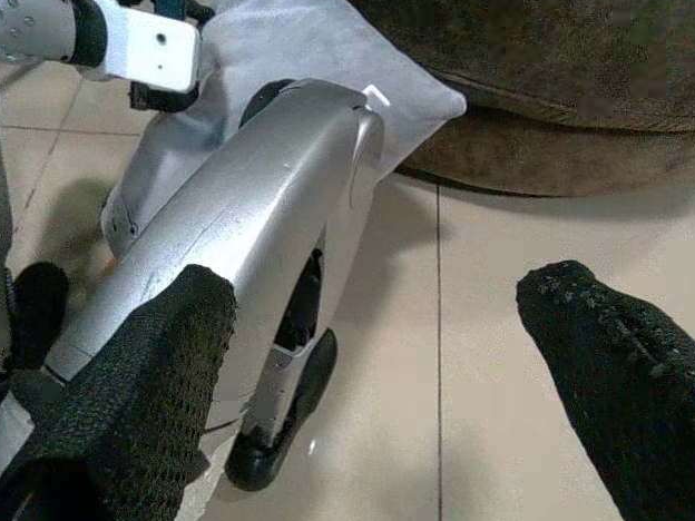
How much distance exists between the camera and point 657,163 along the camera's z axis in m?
0.56

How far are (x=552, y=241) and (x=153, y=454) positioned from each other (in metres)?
0.63

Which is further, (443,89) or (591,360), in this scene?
(443,89)

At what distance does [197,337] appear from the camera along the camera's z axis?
8.1 cm

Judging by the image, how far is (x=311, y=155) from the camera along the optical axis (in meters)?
0.22

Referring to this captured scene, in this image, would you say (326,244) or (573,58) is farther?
(573,58)

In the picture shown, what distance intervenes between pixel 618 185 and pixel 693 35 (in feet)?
0.92

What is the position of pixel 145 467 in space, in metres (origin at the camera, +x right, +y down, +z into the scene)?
(-0.028, 0.028, 0.062)

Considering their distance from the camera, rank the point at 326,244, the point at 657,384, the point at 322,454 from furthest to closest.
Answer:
the point at 322,454, the point at 326,244, the point at 657,384

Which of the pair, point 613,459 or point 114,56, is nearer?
point 613,459

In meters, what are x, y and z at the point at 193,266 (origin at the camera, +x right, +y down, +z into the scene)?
(-0.034, 0.001, 0.099)

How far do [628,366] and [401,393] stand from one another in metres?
0.49

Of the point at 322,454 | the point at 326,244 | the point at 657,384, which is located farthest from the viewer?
the point at 322,454

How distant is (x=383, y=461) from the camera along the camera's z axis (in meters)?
0.51

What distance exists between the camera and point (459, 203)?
2.086 ft

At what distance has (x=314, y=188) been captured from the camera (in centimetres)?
22.6

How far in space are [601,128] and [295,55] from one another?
0.34 metres

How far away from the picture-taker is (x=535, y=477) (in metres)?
0.51

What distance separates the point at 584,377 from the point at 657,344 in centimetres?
1.8

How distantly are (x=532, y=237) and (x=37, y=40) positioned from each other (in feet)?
1.88

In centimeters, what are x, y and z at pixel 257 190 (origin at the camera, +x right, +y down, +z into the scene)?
(-4.1, -3.1, 20.2)

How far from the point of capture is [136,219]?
44.4cm

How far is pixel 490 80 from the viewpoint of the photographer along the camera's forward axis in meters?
0.43
